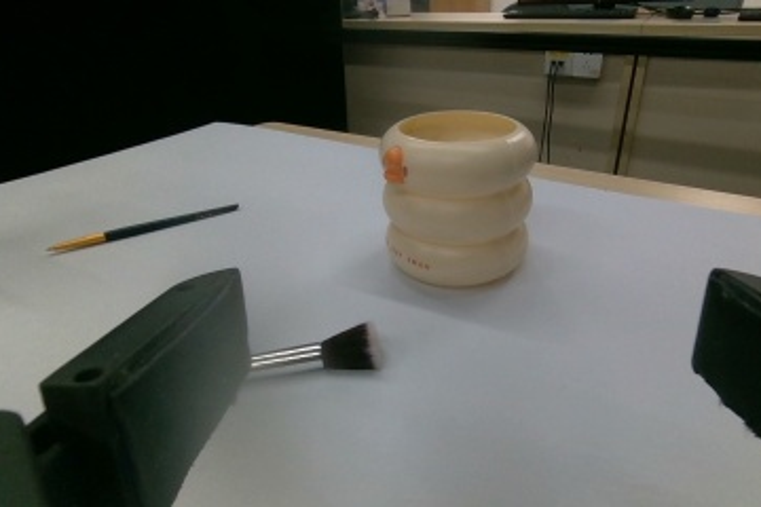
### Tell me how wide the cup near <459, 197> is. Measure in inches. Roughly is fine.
Close to 4 inches.

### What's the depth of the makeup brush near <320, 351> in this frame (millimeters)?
Its depth is about 240 millimeters.

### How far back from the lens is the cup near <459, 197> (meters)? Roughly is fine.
The camera is 0.27 meters from the cup near <459, 197>.

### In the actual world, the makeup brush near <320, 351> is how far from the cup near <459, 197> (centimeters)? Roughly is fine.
Estimated: 12 centimeters.

